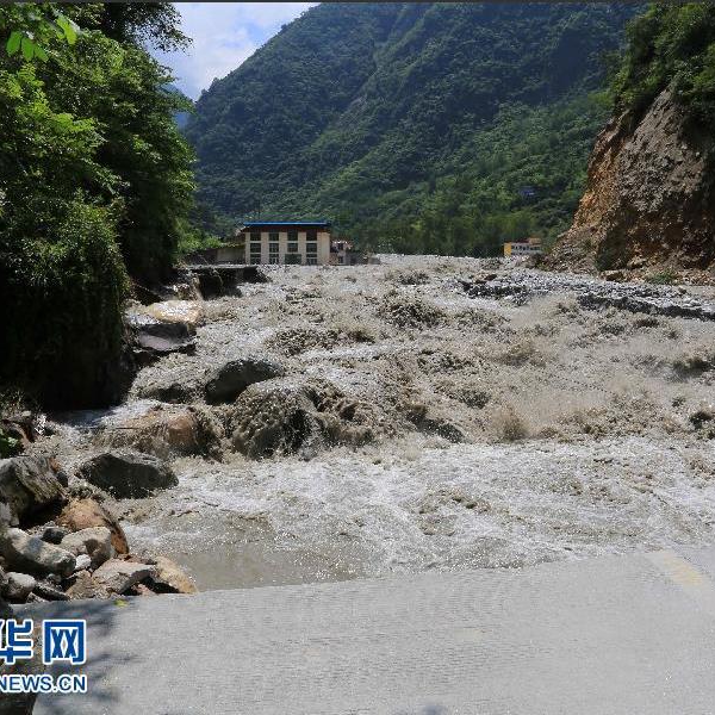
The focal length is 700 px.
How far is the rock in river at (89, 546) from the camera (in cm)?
379.1
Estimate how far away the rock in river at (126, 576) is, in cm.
352.8
